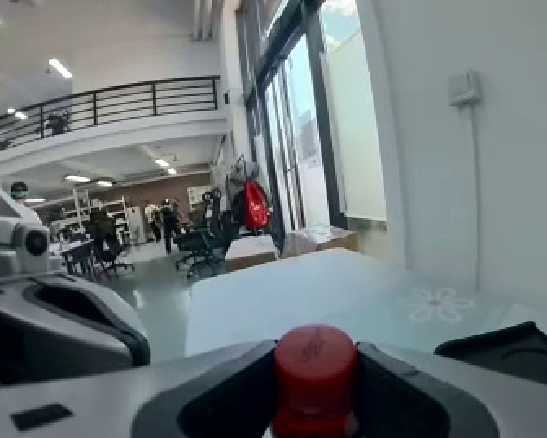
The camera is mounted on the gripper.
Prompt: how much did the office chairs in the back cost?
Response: Can't tell from the photo.

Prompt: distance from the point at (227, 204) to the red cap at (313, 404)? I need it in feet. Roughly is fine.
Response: 12 ft

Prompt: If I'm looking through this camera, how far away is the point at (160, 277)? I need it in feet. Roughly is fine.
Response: 13 ft

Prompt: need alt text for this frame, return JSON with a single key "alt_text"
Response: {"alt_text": "Wrist-camera view of a gripper holding a red-topped object by a white table, with a bright open workspace behind"}

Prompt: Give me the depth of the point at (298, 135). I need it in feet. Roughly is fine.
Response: 8 ft

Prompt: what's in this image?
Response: A close-up of a gripper holding a red-topped object next to a white table, in a workspace with tall windows, office chairs, people in the background and a railed upper level.

